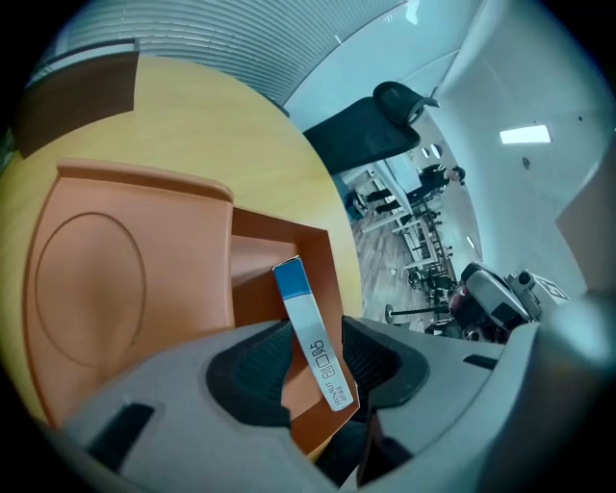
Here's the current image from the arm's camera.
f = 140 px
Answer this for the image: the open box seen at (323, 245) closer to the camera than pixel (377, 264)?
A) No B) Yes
B
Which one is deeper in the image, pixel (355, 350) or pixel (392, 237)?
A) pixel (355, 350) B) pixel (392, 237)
B
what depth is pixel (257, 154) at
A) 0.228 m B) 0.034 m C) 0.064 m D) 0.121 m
A
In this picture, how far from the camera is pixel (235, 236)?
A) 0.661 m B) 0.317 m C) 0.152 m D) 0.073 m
C
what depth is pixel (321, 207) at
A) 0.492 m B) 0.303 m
B
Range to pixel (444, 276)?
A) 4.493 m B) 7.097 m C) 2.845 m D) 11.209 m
C
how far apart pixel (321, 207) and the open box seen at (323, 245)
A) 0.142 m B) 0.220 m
A
